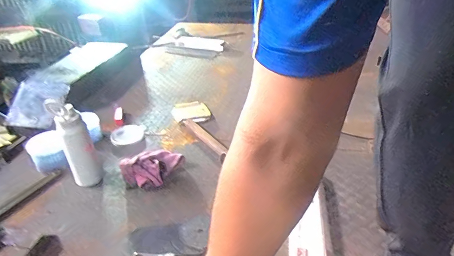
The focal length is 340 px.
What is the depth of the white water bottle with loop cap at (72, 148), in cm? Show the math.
Opposite edges: (56, 100), (91, 186)
Real span ≈ 27.5 cm
Span in the image = √((91 - 56)² + (186 - 100)²) = 93 px
Depth = focal length · real span / span in the image = 340 · 27.5 / 93 = 100.5 cm
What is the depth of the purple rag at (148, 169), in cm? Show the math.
Opposite edges: (119, 167), (184, 157)
Real span ≈ 20.8 cm
Span in the image = √((184 - 119)² + (167 - 157)²) = 66 px
Depth = focal length · real span / span in the image = 340 · 20.8 / 66 = 107.2 cm
